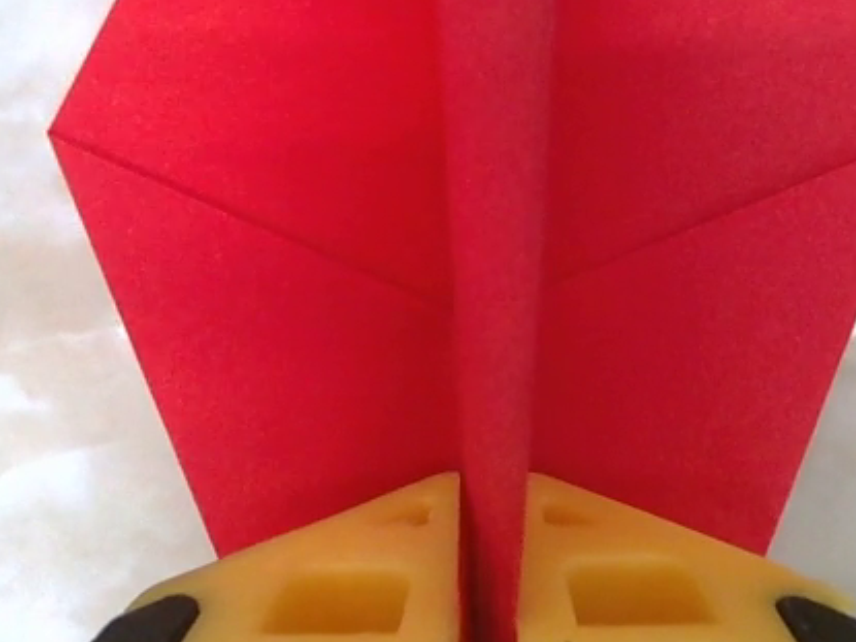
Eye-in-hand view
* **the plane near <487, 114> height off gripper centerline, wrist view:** Up: 4.1 cm
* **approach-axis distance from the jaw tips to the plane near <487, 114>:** 2.1 cm
